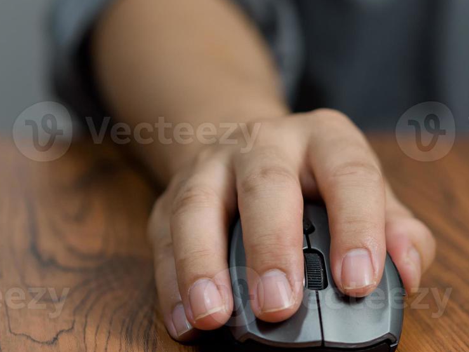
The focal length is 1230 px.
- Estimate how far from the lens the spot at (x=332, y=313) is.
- Approximately 45.6 cm.
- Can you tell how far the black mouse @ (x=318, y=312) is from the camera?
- Approximately 45.7 cm.
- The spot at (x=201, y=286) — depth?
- Approximately 46.3 cm.
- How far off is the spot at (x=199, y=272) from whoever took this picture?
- Approximately 47.0 cm.
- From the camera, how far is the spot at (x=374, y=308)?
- Approximately 46.0 cm.
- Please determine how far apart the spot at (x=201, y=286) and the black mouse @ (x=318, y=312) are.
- Approximately 4.4 cm.
